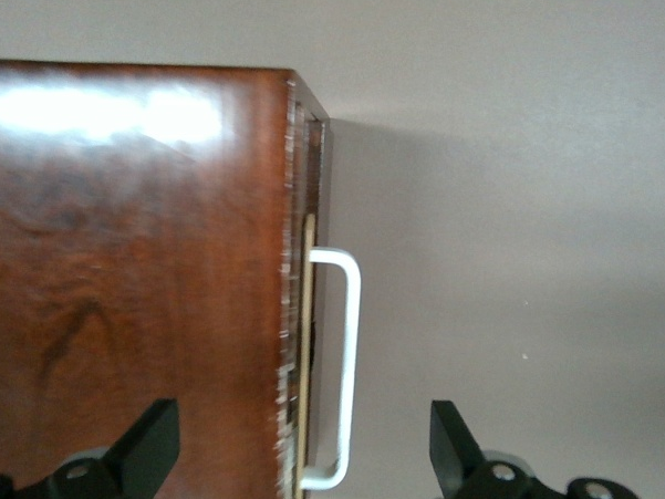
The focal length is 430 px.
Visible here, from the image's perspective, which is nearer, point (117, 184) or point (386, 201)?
point (117, 184)

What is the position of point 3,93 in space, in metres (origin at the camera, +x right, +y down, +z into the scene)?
(-0.151, -0.072, 0.197)

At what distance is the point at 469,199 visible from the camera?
39.6cm

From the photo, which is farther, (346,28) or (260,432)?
(346,28)

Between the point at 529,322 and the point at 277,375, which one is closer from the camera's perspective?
the point at 277,375

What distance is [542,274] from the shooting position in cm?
40.4

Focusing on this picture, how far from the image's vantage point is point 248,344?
21.1 centimetres

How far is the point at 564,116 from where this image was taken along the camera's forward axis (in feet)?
1.236

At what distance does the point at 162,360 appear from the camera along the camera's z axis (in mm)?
217

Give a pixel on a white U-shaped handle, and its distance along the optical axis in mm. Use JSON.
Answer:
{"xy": [347, 366], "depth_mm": 282}

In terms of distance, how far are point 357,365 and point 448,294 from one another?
0.116 metres

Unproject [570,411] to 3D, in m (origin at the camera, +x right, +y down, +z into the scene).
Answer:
(0.241, 0.163, 0.427)

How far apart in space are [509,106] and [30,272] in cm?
37.5

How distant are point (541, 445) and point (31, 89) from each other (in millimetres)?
509

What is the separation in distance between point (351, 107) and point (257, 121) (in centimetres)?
21.7

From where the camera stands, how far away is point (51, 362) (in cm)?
22.3

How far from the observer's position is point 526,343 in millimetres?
417

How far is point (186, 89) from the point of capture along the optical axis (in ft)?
0.624
